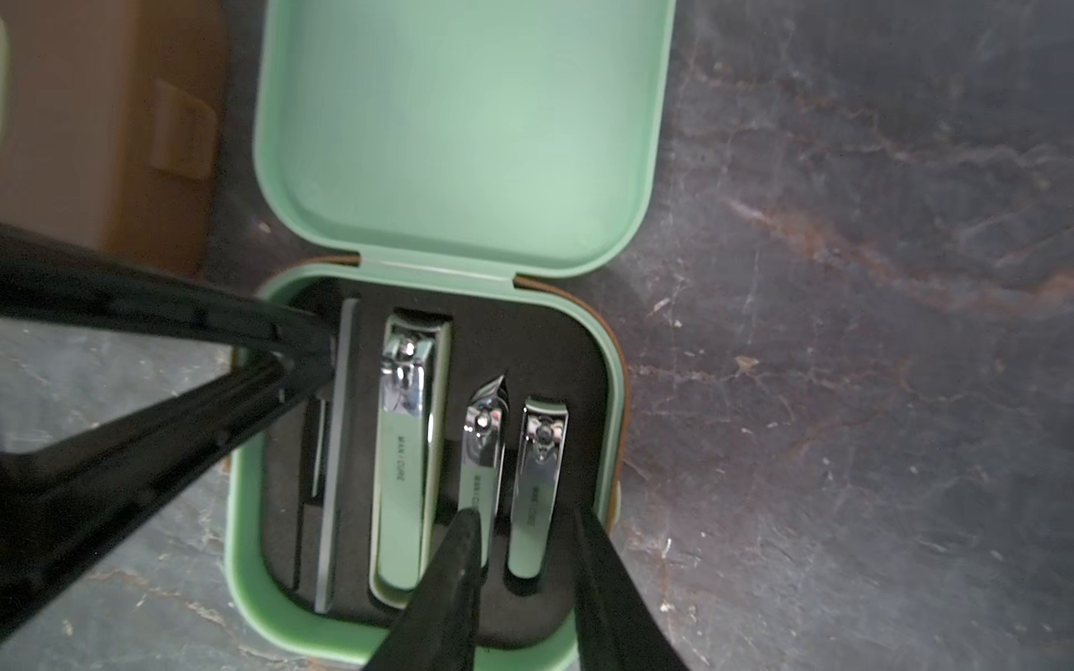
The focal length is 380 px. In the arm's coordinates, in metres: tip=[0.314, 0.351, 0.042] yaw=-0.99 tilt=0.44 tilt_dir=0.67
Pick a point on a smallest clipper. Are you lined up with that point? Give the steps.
Smallest clipper: at (537, 483)
Where the gripper would land: (533, 497)
Offset right in the image ~ 0.001 m
Offset up in the image ~ 0.004 m
Image right, in the arm's axes = (cos(yaw), sin(yaw)) = (cos(-0.99), sin(-0.99)) = (0.549, -0.836)
Image up, in the arm's axes = (-sin(yaw), cos(yaw)) = (0.836, 0.549)
Move = offset right * image right + offset up * image up = 0.001 * (0.549, -0.836) + 0.004 * (0.836, 0.549) = (0.004, 0.001) m
Target = tip + move = (0.314, 0.351) + (0.004, 0.001) = (0.318, 0.352) m
Length of the move = sqrt(0.004**2 + 0.001**2) = 0.004 m
Lined up (within 0.02 m)? 0.004 < 0.02, so yes
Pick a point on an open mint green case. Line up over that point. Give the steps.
Open mint green case: at (442, 145)
Where the gripper would land: (533, 497)
Offset right in the image ~ -0.029 m
Offset up in the image ~ 0.102 m
Image right, in the arm's axes = (cos(yaw), sin(yaw)) = (cos(-0.99), sin(-0.99)) = (0.549, -0.836)
Image up, in the arm's axes = (-sin(yaw), cos(yaw)) = (0.836, 0.549)
Move = offset right * image right + offset up * image up = -0.029 * (0.549, -0.836) + 0.102 * (0.836, 0.549) = (0.069, 0.080) m
Target = tip + move = (0.314, 0.351) + (0.069, 0.080) = (0.383, 0.431) m
Length of the move = sqrt(0.069**2 + 0.080**2) = 0.106 m
Already lined up (within 0.02 m)? 0.106 >= 0.02, so no
